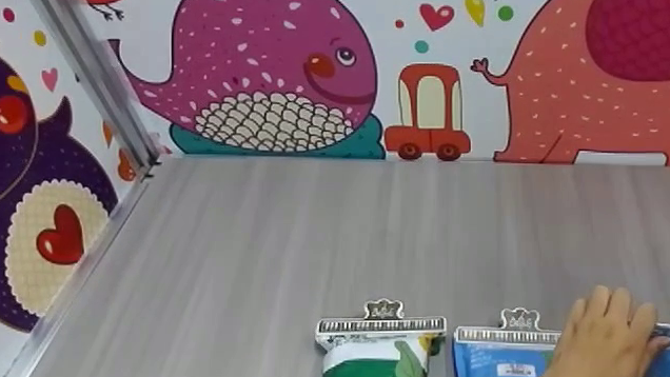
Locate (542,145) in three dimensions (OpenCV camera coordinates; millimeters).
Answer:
(322, -70, 818)

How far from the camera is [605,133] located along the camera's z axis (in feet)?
2.547

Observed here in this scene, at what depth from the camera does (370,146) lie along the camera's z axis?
2.953 feet

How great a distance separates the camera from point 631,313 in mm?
434

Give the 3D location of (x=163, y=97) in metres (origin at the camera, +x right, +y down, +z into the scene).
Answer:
(-0.253, -0.137, 0.938)

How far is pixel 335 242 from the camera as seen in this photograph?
76.8 centimetres

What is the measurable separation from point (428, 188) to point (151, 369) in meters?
0.424

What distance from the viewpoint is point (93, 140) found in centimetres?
93.1

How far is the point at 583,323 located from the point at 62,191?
726mm

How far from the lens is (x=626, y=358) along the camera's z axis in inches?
16.27

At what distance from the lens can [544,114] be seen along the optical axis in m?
0.778

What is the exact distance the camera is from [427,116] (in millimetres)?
837

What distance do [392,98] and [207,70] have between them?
0.272 metres

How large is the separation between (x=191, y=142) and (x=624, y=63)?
688mm

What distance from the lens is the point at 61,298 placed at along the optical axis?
0.851 m

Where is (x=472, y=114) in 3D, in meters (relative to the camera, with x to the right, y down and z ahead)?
(0.208, -0.112, 0.818)
